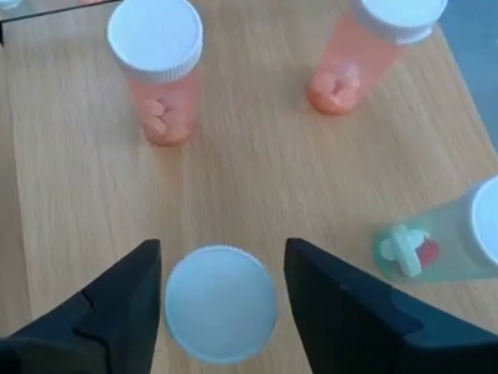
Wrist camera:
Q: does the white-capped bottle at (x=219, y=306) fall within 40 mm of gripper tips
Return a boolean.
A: True
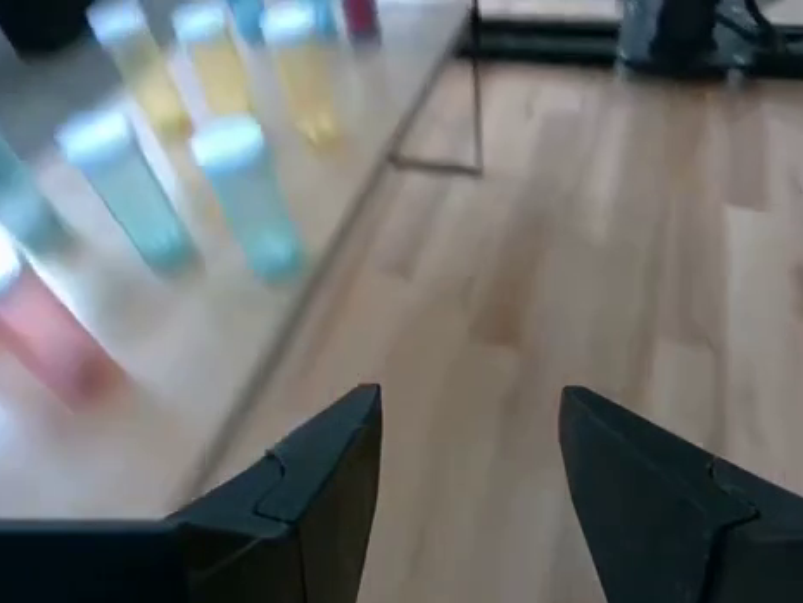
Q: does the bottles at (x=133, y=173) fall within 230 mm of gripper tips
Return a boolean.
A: True
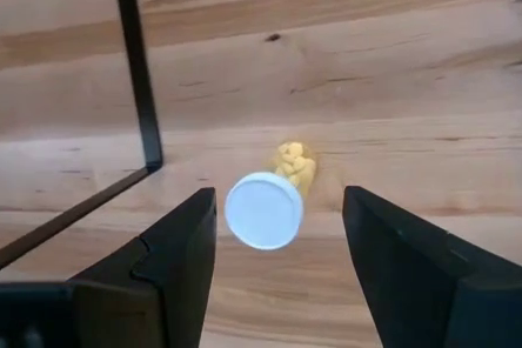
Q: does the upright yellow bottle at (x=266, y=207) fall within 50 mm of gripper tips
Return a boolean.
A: True
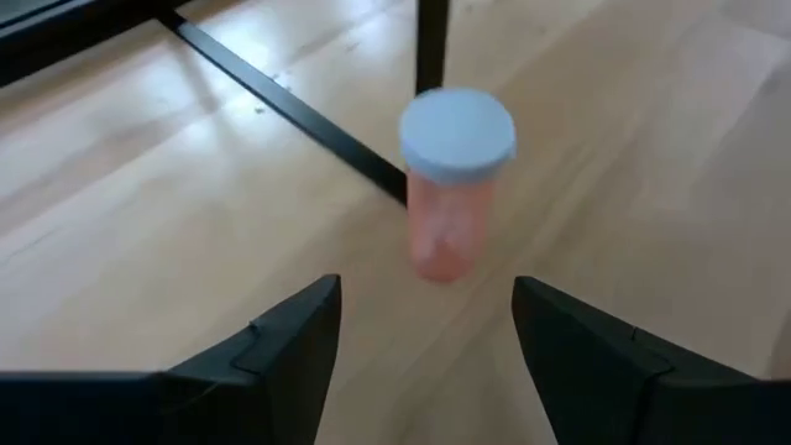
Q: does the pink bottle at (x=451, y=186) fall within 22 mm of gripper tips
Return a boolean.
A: False
